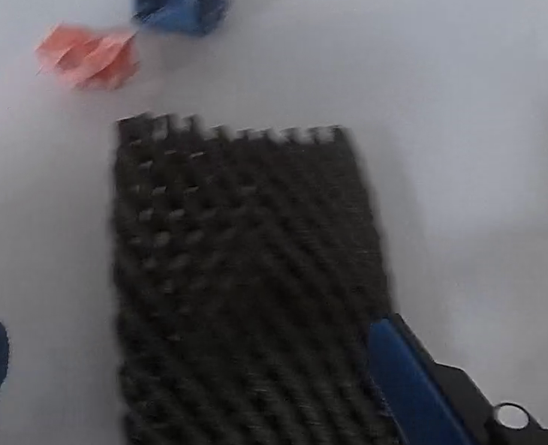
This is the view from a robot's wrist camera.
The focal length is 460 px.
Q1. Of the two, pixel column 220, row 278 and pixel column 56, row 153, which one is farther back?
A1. pixel column 56, row 153

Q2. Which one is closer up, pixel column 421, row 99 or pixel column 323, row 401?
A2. pixel column 323, row 401

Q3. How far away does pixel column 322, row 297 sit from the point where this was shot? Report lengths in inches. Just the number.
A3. 6.0

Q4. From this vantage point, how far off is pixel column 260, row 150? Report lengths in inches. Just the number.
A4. 6.3

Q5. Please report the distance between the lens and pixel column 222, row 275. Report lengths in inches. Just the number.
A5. 5.6

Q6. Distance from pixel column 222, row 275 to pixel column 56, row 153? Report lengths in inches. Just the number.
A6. 3.7

